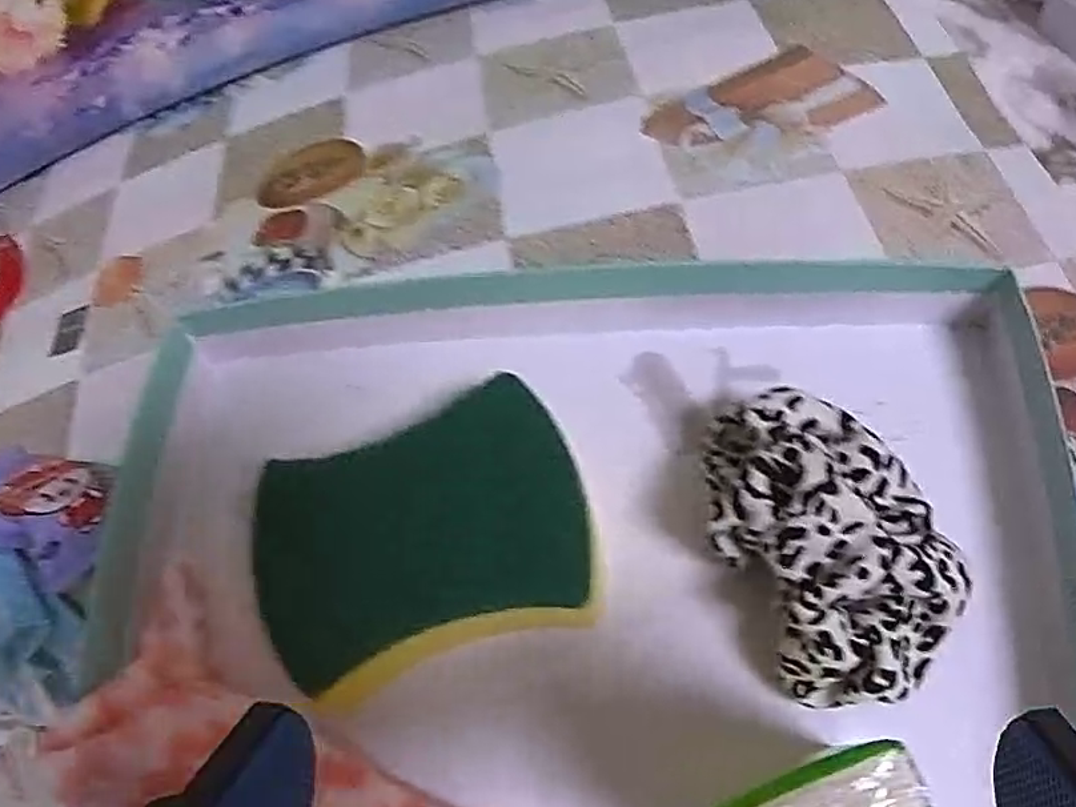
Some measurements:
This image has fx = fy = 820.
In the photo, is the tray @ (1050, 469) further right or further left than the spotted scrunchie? right
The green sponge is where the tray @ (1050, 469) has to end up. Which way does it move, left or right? left
